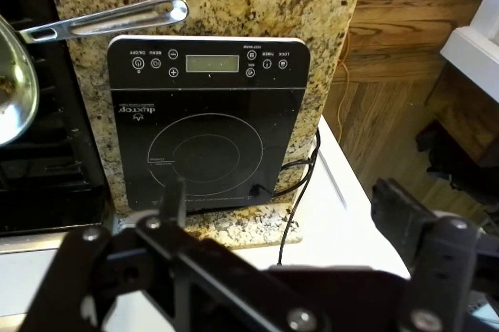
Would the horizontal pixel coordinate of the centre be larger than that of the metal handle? yes
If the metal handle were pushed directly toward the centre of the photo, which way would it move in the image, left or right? right
